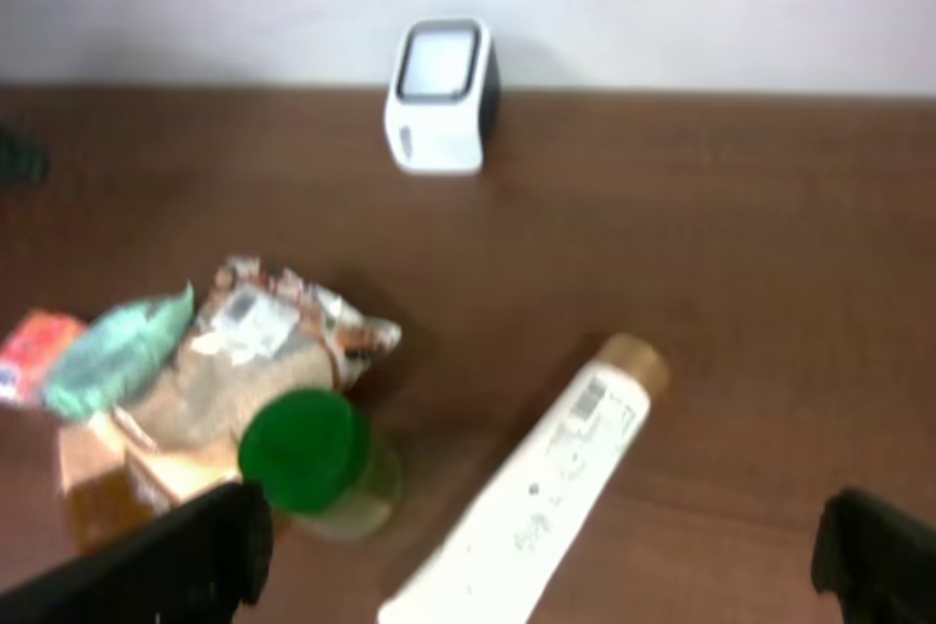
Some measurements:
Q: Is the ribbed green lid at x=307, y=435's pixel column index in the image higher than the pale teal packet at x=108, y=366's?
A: yes
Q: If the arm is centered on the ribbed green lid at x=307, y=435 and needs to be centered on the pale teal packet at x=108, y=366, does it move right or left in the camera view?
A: left
